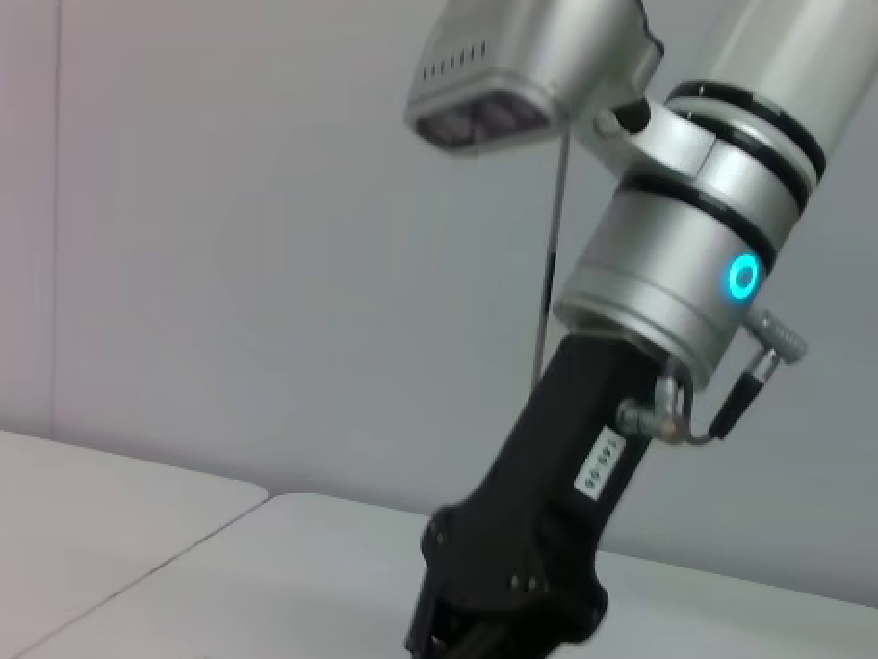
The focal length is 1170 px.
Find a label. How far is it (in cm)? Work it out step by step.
Pixel: (603, 455)
Opposite edges: (583, 494), (617, 433)
Size in the image = sqrt((617 - 583)^2 + (494 - 433)^2) = 70 px
True size: about 2.4 cm
Distance from the camera = focal length * true size / size in the image = 1170 * 2.4 / 70 = 40.1 cm
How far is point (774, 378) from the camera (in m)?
0.80
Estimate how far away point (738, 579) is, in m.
0.82
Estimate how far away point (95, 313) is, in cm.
90.5
